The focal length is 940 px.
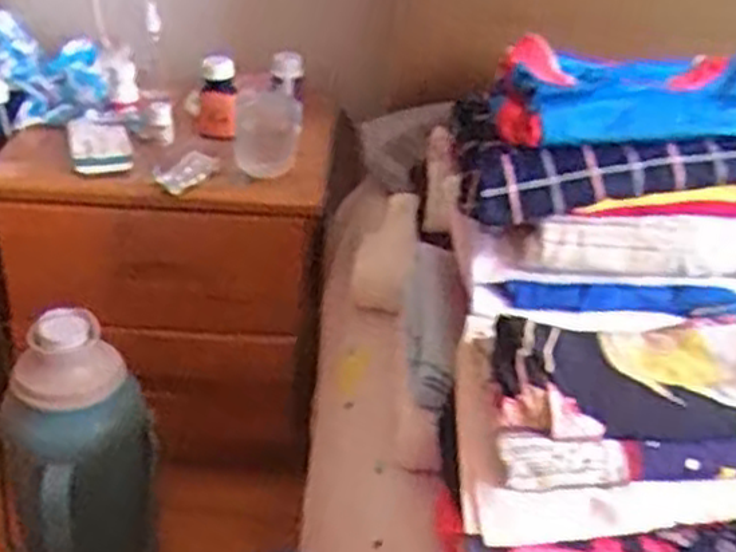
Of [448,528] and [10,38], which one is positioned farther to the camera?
[10,38]

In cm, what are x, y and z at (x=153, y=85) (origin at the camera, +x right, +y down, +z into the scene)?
(-30.6, -27.3, 134.1)

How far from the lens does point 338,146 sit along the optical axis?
142.9 centimetres

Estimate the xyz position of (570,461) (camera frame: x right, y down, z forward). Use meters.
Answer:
(0.136, 0.125, 0.631)

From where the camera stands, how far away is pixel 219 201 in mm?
1116

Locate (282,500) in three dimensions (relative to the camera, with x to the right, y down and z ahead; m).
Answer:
(-0.121, 0.316, 1.321)

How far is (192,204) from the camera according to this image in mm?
1109

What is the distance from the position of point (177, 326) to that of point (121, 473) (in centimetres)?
23.2

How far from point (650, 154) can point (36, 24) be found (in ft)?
3.238

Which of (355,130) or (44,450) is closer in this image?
(44,450)

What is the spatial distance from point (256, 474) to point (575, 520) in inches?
29.62

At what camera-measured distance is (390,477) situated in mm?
791

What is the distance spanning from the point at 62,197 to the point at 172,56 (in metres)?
0.295

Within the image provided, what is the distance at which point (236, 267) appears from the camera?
3.782 ft

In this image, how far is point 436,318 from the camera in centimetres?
85.1

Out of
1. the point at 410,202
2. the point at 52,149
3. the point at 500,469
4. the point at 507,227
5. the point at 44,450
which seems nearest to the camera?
the point at 500,469

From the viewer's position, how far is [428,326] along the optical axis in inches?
33.83

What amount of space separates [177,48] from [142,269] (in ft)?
1.147

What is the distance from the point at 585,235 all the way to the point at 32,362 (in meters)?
0.568

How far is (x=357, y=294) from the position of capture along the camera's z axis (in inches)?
41.26

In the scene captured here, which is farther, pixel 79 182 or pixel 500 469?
pixel 79 182

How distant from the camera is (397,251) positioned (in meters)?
1.051

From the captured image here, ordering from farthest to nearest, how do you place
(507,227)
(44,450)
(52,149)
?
(52,149) > (44,450) > (507,227)
